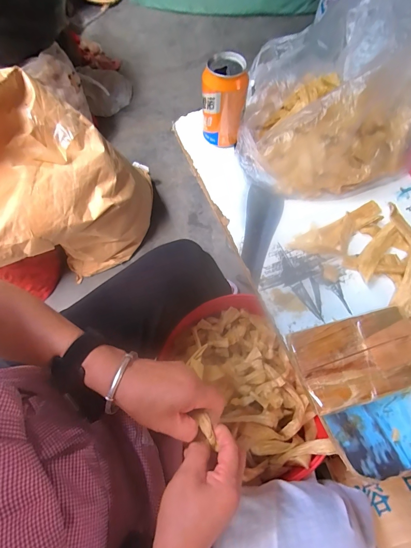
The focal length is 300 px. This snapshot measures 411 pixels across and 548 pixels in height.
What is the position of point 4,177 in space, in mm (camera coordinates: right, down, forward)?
(-462, -222, 685)

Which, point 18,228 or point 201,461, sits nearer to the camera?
point 201,461

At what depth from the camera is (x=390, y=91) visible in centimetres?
41.6

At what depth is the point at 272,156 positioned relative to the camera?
0.46 meters

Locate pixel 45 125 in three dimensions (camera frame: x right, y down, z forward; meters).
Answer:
(-0.361, -0.337, 0.675)

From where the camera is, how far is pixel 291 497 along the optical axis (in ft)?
1.19

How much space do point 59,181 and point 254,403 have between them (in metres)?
0.61

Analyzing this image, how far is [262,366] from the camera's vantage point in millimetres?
525

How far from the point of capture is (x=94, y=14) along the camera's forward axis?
6.386 ft

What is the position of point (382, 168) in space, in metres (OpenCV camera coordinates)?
(0.259, -0.154, 0.435)

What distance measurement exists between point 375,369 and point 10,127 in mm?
843

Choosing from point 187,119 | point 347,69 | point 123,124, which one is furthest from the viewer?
point 123,124

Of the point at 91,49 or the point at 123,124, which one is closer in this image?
the point at 123,124

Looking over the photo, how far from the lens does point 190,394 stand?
29.3 cm

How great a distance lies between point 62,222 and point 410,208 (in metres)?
0.67

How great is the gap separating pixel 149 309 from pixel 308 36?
0.49 meters

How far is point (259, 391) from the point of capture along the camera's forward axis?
49.9cm

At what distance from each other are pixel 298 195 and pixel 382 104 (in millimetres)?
169

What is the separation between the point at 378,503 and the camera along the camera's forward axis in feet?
1.55

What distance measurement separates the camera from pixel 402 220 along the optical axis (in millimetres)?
432

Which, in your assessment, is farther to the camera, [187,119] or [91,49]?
[91,49]

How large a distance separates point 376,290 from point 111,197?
611 mm

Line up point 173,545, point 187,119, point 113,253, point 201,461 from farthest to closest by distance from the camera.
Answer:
point 113,253 > point 187,119 > point 201,461 > point 173,545
